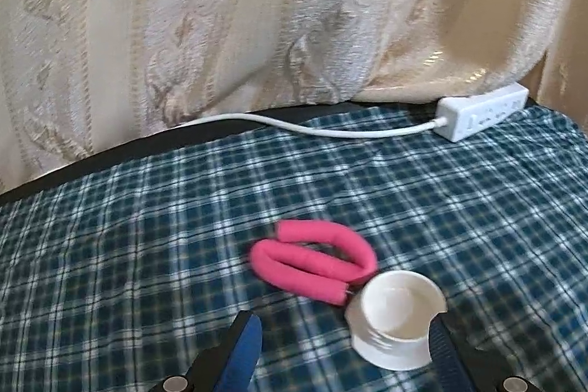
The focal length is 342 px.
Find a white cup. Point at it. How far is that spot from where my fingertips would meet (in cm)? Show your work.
Where the fingertips would meet: at (343, 318), depth ≈ 13.1 cm
White cup: at (395, 321), depth ≈ 18.6 cm
Ahead = object depth - fingertip depth = 18.6 - 13.1 = 5.5 cm
Right of the fingertips ≈ 2.9 cm
Down from the fingertips ≈ 1.7 cm
Distance = √(ahead² + right² + down²) = √(5.5² + 2.9² + 1.7²) = 6.4 cm
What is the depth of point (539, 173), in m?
0.34
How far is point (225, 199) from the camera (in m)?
0.28
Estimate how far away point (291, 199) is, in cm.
28.4
